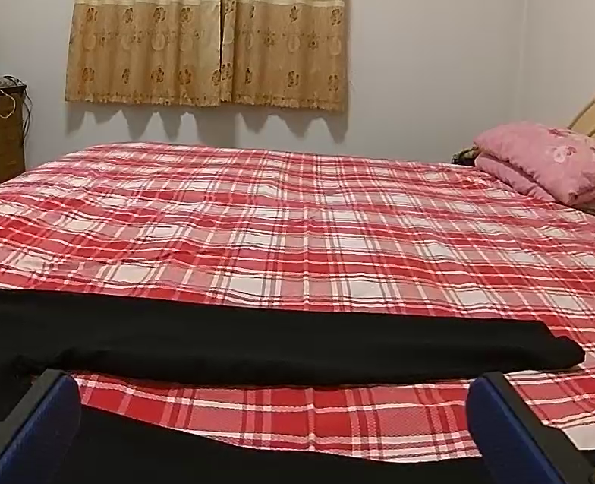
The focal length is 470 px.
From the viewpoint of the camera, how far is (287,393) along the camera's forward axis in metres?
0.404

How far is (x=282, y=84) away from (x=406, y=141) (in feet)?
2.289

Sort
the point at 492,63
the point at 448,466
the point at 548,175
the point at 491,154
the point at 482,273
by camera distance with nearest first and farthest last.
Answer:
the point at 448,466, the point at 482,273, the point at 548,175, the point at 491,154, the point at 492,63

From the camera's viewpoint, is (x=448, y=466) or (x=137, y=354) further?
(x=137, y=354)

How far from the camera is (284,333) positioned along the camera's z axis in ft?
1.556

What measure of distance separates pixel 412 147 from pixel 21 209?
199.2cm

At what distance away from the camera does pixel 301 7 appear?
6.859 feet

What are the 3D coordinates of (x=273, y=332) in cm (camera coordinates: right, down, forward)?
(-2.4, 9.3, 47.5)

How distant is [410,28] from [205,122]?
116.9cm

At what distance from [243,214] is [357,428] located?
56.3 centimetres

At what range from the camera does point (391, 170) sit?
140.6cm

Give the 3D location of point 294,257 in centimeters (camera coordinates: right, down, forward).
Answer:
(-0.5, 2.4, 69.8)

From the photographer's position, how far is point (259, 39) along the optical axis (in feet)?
7.035

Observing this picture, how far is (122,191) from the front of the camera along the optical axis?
0.956 metres

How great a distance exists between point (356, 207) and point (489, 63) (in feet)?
5.678

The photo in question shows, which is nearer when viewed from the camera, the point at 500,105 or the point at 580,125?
the point at 580,125

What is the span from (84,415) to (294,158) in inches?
47.38

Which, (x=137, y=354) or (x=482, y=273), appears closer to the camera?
(x=137, y=354)

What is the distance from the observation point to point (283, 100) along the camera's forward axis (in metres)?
2.244

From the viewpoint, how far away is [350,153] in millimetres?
2373

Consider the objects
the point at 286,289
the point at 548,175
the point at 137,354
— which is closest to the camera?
the point at 137,354

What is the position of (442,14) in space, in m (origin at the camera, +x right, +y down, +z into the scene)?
(0.756, -1.161, 2.114)

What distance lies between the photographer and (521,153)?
131.3 centimetres
